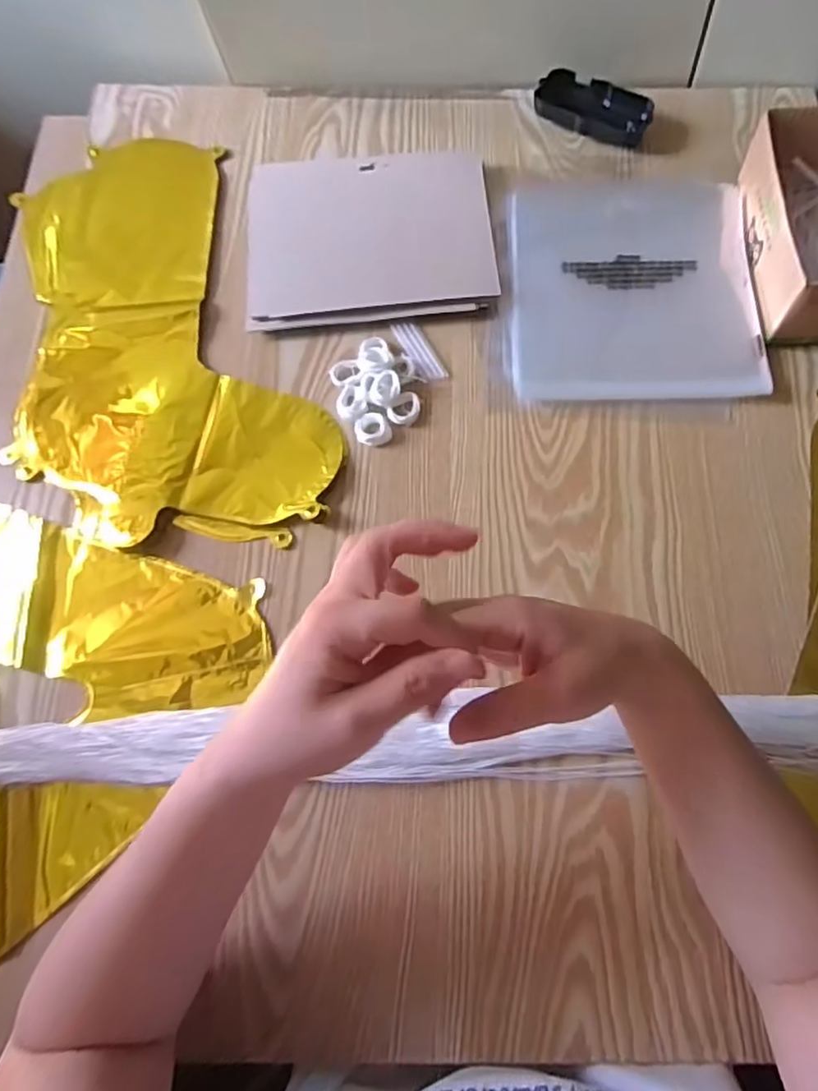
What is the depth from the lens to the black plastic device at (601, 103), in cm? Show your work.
Opposite edges: (536, 86), (647, 129)
Actual size parallel to the image plane ~ 11.3 cm
Apparent size = sqrt((647 - 536)**2 + (129 - 86)**2) = 119 px
Focal length ~ 610 px
Depth = focal length * actual size / apparent size = 610 * 11.3 / 119 = 57.9 cm
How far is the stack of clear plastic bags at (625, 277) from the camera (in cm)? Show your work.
Opposite edges: (509, 290), (754, 290)
Actual size parallel to the image plane ~ 20.8 cm
Apparent size = 754 - 509 = 245 px
Depth = focal length * actual size / apparent size = 610 * 20.8 / 245 = 51.8 cm
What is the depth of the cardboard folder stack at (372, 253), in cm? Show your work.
Opposite edges: (248, 248), (492, 231)
Actual size parallel to the image plane ~ 21.1 cm
Apparent size = sqrt((492 - 248)**2 + (248 - 231)**2) = 245 px
Depth = focal length * actual size / apparent size = 610 * 21.1 / 245 = 52.5 cm
